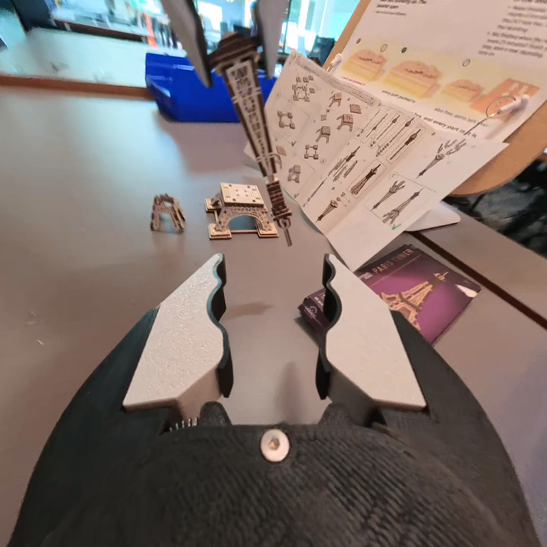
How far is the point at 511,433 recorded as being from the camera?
0.563 ft

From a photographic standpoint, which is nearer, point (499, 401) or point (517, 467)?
point (517, 467)

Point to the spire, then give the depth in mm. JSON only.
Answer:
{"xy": [254, 125], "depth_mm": 147}

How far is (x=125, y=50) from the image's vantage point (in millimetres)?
1133

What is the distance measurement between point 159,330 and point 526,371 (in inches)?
11.82

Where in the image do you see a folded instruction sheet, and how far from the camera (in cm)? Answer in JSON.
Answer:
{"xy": [361, 156], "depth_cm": 30.7}

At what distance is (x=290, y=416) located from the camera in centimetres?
16.0

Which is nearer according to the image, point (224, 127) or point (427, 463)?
point (427, 463)

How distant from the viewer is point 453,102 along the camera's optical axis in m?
0.271

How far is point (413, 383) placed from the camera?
0.065 m

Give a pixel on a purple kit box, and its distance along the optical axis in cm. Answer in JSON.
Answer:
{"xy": [417, 290], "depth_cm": 24.3}

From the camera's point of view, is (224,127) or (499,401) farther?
(224,127)

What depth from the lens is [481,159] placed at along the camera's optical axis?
0.694 ft

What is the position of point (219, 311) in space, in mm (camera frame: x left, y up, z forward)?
(24, -17, 105)

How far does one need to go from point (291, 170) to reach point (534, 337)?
36.5 centimetres

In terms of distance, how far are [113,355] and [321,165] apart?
0.354 meters

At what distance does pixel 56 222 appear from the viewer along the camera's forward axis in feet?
0.864

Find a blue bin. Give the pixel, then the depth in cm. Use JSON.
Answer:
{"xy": [192, 97], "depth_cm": 55.6}

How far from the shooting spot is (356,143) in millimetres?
317

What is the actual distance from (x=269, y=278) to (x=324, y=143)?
234 mm

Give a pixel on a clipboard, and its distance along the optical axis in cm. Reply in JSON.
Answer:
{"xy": [454, 59], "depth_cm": 27.5}

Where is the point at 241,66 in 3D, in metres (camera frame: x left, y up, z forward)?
(0.017, 0.109, 0.129)
